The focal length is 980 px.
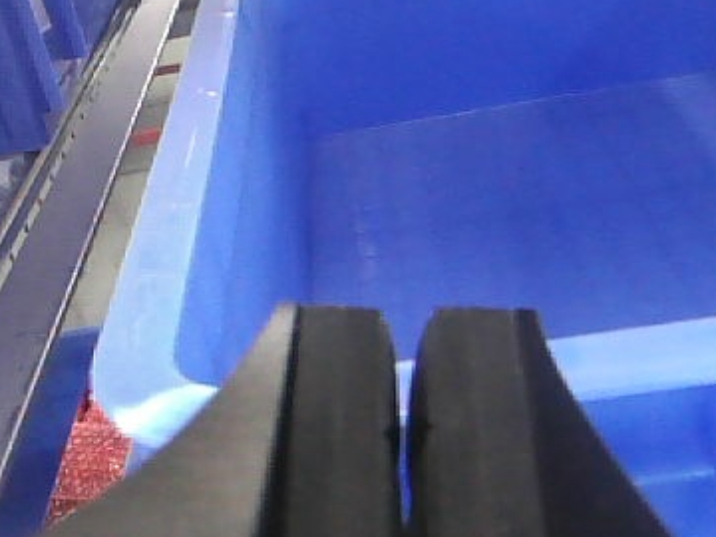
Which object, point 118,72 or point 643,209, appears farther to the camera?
point 118,72

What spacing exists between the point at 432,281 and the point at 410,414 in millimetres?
370

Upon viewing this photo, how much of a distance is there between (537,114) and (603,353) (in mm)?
426

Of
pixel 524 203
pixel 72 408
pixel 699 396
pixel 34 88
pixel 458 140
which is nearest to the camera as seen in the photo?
pixel 699 396

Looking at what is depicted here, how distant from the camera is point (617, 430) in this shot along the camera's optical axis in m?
0.187

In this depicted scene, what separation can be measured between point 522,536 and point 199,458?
2.8 centimetres

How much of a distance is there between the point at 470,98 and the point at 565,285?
180 millimetres

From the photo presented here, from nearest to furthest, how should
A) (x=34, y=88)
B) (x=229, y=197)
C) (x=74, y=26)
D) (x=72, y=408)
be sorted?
(x=229, y=197) → (x=72, y=408) → (x=34, y=88) → (x=74, y=26)

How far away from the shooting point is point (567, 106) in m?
0.586

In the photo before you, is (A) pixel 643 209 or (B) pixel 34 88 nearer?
(A) pixel 643 209

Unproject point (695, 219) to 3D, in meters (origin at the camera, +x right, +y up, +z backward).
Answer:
(0.164, 0.024, -0.477)

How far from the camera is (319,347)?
11.0 centimetres

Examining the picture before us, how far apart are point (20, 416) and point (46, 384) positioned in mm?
32

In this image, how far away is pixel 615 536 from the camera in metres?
0.081

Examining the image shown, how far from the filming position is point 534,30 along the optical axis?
571mm

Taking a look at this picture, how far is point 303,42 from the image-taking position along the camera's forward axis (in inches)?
22.16

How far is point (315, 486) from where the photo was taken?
90mm

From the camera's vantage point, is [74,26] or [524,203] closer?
[524,203]

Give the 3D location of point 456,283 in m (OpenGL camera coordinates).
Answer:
(0.047, -0.007, -0.470)

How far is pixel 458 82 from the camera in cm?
58.7

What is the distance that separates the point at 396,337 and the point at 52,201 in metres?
0.234

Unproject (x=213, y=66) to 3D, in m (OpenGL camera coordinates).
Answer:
(-0.047, 0.066, -0.316)

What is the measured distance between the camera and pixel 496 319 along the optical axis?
113 millimetres
